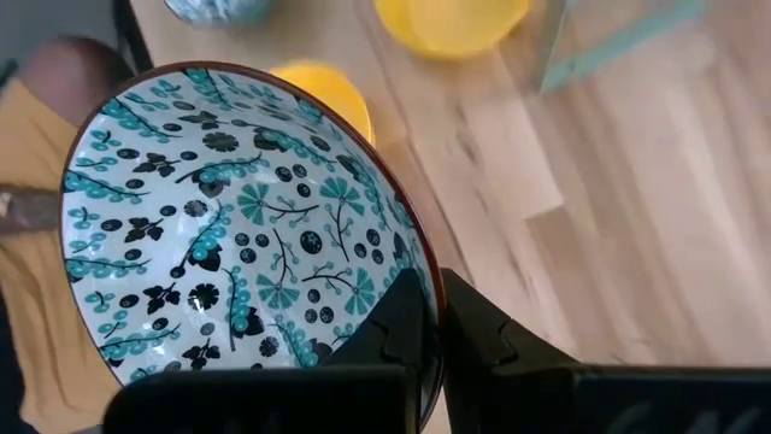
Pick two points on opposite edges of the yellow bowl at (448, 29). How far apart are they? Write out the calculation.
Physical size ≈ 9.4 cm
Edge pixels: (387, 29), (511, 29)
Size in the image = 511 - 387 = 124 px
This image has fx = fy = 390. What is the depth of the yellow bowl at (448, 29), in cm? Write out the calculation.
Depth = focal length * physical size / size in the image = 390 * 9.4 / 124 = 29.6 cm
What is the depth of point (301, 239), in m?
0.150
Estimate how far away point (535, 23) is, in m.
0.301
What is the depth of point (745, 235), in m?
0.266
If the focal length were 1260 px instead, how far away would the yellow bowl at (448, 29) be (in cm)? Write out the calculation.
Depth = focal length * physical size / size in the image = 1260 * 9.4 / 124 = 95.5 cm
